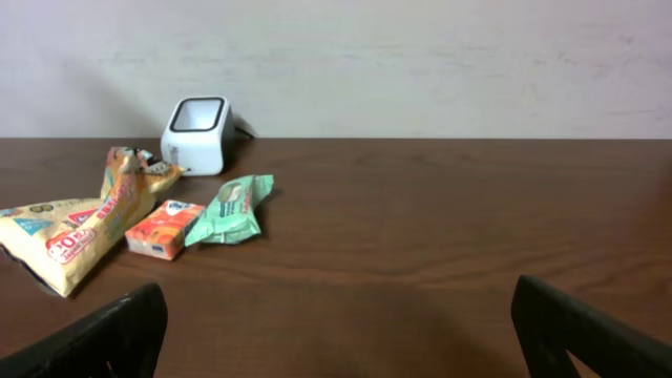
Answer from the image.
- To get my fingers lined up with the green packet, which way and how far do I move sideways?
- Left by 111mm
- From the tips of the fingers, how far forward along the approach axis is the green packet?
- 233mm
